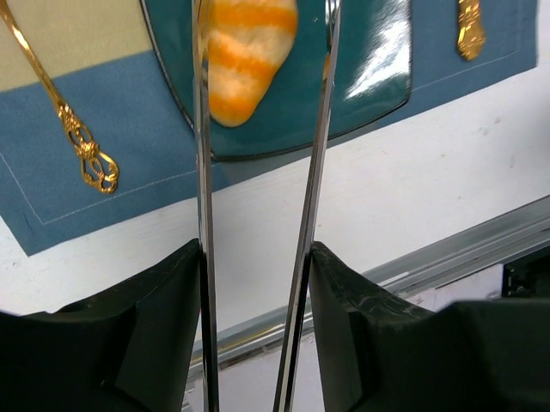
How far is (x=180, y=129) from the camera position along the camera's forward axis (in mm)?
250

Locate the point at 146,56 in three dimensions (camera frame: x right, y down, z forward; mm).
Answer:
(-83, -104, 228)

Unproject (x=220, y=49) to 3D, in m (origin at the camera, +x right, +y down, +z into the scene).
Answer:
(-0.029, -0.098, 0.205)

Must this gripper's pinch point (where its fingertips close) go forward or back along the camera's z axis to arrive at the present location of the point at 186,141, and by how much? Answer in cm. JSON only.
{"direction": "forward", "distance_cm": 10.4}

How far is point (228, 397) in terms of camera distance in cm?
34.8

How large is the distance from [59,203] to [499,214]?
42.6 cm

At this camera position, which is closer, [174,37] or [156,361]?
[156,361]

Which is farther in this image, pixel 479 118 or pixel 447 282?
pixel 447 282

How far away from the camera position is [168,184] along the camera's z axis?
0.865ft

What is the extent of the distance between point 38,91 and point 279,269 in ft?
0.762

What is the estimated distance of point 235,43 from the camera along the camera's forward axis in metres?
0.203

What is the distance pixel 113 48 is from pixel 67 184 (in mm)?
102

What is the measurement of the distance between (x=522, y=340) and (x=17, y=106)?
11.00 inches

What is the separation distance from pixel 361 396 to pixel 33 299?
0.948ft

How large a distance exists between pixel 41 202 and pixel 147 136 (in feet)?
0.297

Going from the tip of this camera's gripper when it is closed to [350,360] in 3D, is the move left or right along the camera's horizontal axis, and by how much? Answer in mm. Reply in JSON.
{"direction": "right", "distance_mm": 23}

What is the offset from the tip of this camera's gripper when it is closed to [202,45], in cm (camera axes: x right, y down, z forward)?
(-3.6, -12.0, 6.2)

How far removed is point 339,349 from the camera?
8.3 centimetres

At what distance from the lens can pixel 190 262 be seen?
0.122 m

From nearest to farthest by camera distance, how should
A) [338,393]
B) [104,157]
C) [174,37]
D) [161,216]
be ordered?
1. [338,393]
2. [174,37]
3. [104,157]
4. [161,216]

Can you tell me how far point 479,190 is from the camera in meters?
0.348

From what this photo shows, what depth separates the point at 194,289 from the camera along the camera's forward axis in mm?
128

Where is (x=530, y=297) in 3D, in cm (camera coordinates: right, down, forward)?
(32.4, 10.9, 41.2)

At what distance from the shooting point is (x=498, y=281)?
0.396m

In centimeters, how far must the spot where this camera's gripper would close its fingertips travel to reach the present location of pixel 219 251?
15.1

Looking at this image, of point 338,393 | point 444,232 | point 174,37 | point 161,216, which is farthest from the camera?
point 444,232

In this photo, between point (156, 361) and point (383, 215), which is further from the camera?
point (383, 215)
